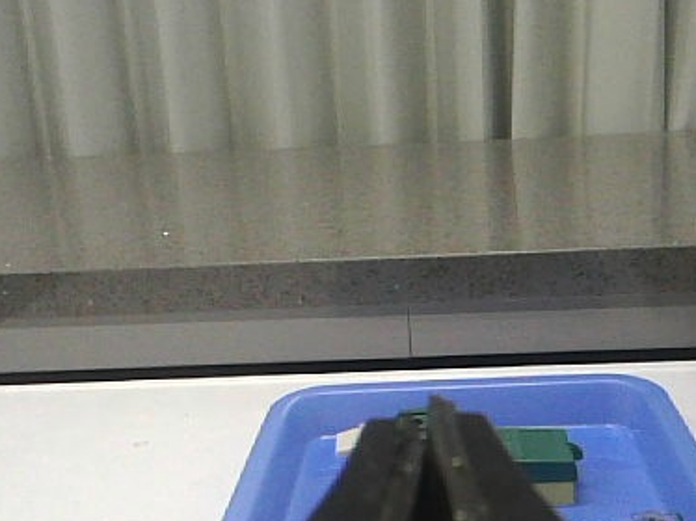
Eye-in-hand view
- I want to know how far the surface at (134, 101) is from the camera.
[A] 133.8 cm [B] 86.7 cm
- A
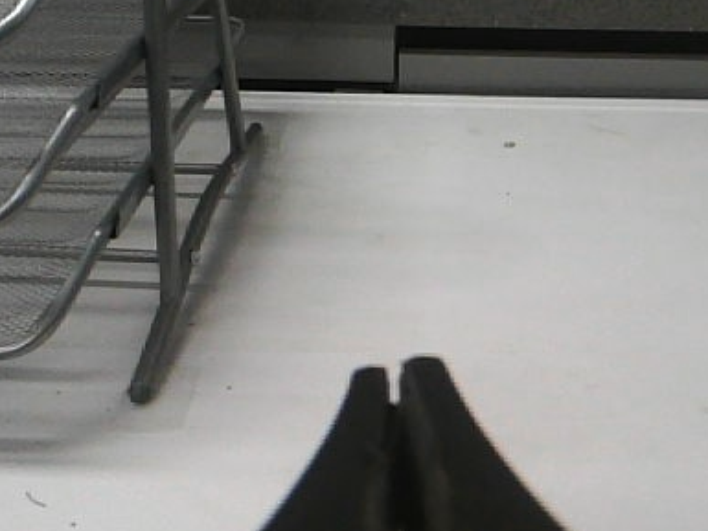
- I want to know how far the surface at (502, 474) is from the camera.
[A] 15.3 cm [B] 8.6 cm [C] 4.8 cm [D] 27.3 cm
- B
